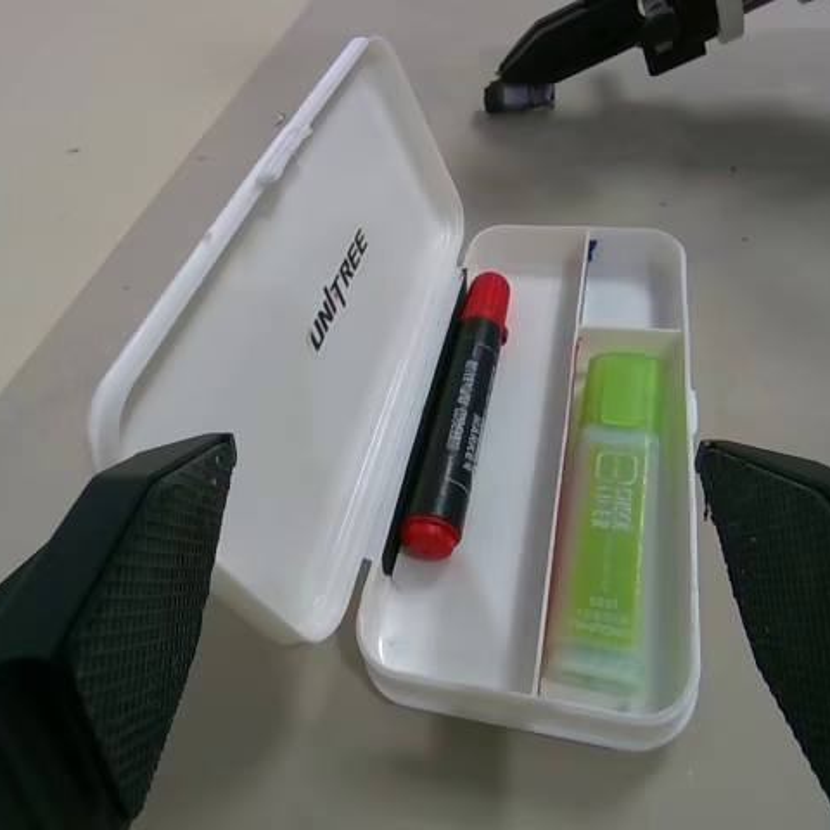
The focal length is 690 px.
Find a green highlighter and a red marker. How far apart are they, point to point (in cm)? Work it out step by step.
Green highlighter: at (599, 644), depth ≈ 16.3 cm
Red marker: at (429, 531), depth ≈ 18.8 cm
Difference across the image ≈ 4.7 cm
Depth difference = 18.8 - 16.3 = 2.5 cm
Straight-line distance = √(difference across the image² + depth difference²) = √(4.7² + 2.5²) = 5.3 cm
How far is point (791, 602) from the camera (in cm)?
7.9
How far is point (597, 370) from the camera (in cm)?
22.4
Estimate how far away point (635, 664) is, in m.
0.161
